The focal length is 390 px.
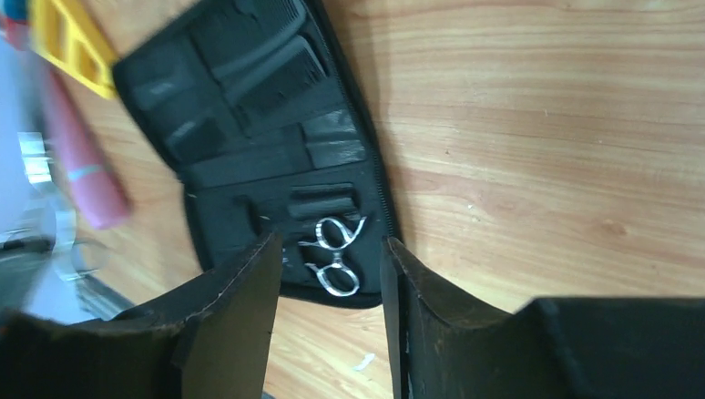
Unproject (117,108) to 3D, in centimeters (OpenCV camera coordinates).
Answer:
(-24.3, -9.4, 39.5)

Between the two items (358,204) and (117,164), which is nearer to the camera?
(358,204)

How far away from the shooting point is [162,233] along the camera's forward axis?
428 millimetres

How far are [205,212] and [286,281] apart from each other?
0.348ft

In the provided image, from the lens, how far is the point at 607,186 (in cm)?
16.7

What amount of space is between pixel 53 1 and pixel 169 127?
17.9 cm

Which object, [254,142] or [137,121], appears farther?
[137,121]

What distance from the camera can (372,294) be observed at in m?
0.253

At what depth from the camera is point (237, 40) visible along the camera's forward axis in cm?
22.8

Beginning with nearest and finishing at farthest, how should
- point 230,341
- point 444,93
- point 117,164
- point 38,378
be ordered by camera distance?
1. point 38,378
2. point 230,341
3. point 444,93
4. point 117,164

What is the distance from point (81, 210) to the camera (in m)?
0.433

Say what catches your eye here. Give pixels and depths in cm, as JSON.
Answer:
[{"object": "yellow toy", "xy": [63, 33], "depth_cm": 37.1}, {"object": "pink tube", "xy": [86, 179], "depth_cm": 42.9}]

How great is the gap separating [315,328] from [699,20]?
11.46 inches

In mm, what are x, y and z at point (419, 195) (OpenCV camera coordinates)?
(38, -2, 222)

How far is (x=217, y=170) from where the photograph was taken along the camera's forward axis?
314 millimetres

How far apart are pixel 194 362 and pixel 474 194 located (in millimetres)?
164

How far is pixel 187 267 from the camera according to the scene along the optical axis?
42.0 centimetres

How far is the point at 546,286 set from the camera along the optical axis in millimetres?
197
